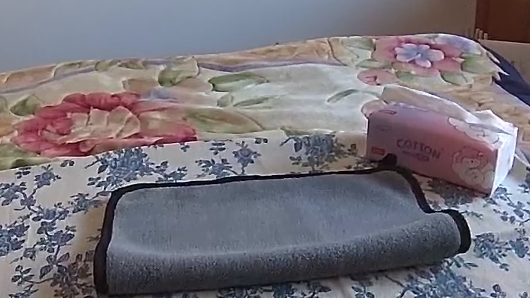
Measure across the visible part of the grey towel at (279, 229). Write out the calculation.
Actual size ≈ 29.9 cm
Opposite edges: (99, 242), (461, 216)
Size in pixels = √((461 - 99)² + (242 - 216)²) = 363 px
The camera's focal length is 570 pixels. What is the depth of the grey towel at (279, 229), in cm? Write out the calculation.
Depth = focal length × actual size / size in pixels = 570 × 29.9 / 363 = 47.0 cm
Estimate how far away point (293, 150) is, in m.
0.67
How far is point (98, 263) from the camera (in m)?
0.42
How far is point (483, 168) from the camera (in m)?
0.54
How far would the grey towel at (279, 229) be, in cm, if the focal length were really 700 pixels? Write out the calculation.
Depth = focal length × actual size / size in pixels = 700 × 29.9 / 363 = 57.7 cm
